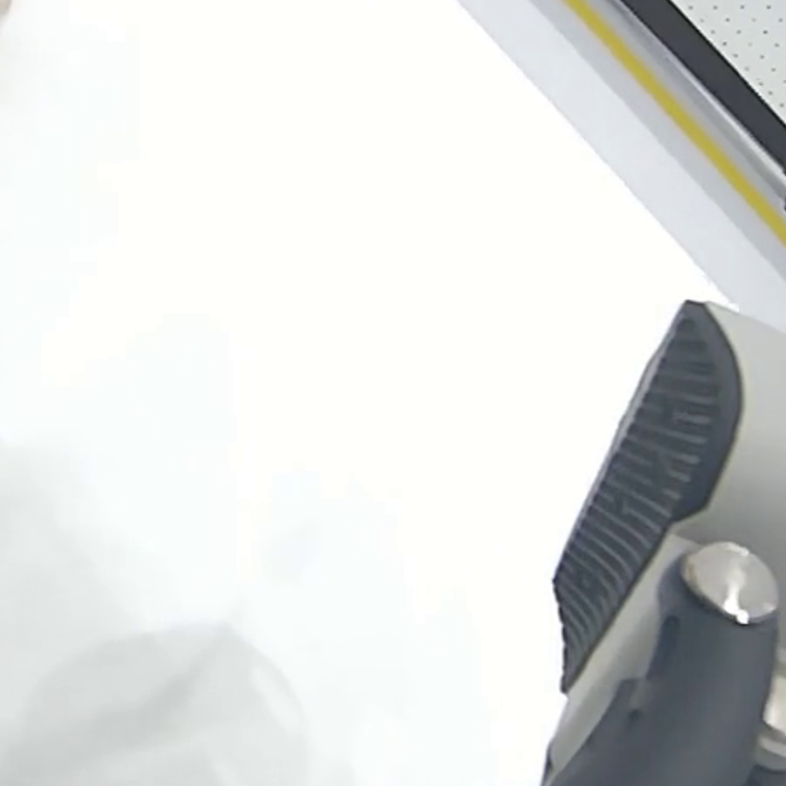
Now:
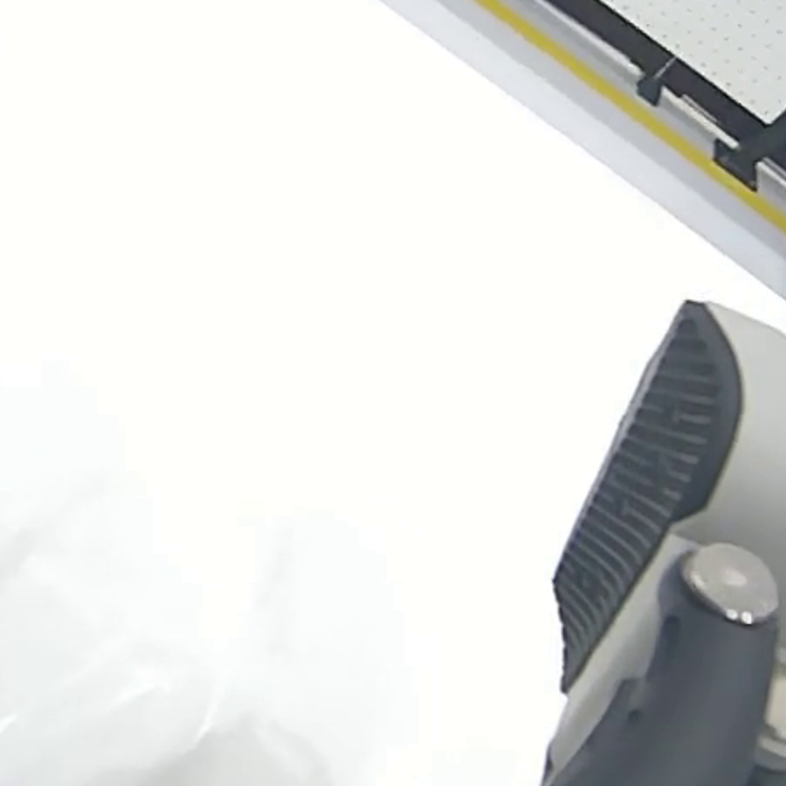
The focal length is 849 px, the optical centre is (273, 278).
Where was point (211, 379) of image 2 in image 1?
[308, 574]
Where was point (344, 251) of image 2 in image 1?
[479, 432]
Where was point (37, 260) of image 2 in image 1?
[149, 393]
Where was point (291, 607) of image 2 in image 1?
out of view
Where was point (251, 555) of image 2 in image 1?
out of view
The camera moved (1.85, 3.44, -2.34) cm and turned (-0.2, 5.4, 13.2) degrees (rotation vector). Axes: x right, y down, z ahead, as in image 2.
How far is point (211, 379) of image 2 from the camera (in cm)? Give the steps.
Same point in image 1: (308, 574)
Lens distortion: small
Without the rotation = (308, 574) rotated by (0.2, -5.4, -13.2) degrees = (295, 563)
Parallax in y = 563 − 379 = 184 px
Pixels from centre = 563 − 278 = 285 px
Depth = (focal length × move down − pixels from centre × move ahead) ÷ parallax = (849 × 3.44 − 285 × (-2.34)) ÷ 184 = (2920.56 − (-666.9)) ÷ 184 = 3587.46 ÷ 184 = 19.5 cm
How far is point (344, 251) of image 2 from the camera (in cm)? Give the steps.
Same point in image 1: (479, 432)
Lens distortion: small
Without the rotation = (479, 432) rotated by (0.2, -5.4, -13.2) degrees = (425, 385)
Parallax in y = 385 − 251 = 134 px
Pixels from centre = 385 − 278 = 107 px
Depth = (focal length × move down − pixels from centre × move ahead) ÷ parallax = (849 × 3.44 − 107 × (-2.34)) ÷ 134 = (2920.56 − (-250.38)) ÷ 134 = 3170.94 ÷ 134 = 23.7 cm
